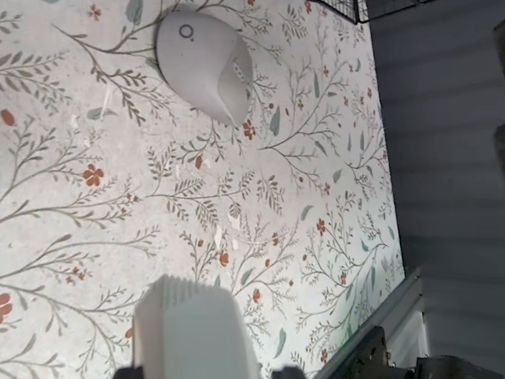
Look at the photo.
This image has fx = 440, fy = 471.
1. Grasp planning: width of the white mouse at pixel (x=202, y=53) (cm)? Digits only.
8.4
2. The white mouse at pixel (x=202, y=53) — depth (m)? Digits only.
0.327
